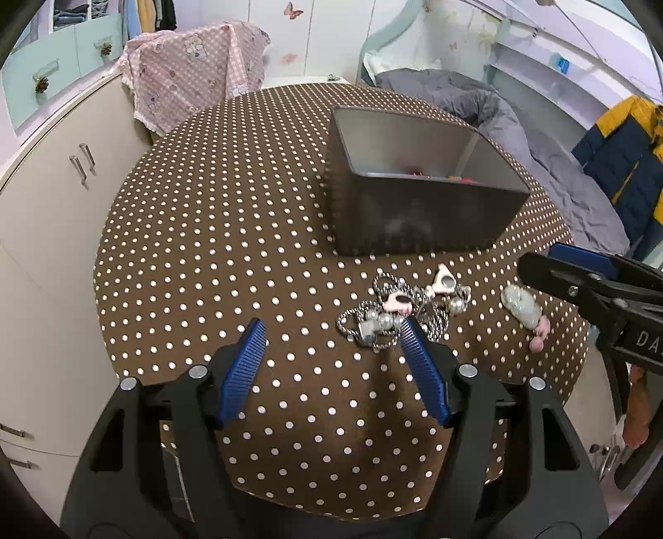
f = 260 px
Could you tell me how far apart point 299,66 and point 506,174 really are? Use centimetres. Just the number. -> 169.8
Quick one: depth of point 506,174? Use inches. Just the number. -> 6.5
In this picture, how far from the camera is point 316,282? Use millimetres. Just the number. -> 157
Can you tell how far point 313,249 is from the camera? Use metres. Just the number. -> 0.172
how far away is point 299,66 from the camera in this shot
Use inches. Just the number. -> 52.4
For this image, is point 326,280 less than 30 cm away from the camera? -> yep
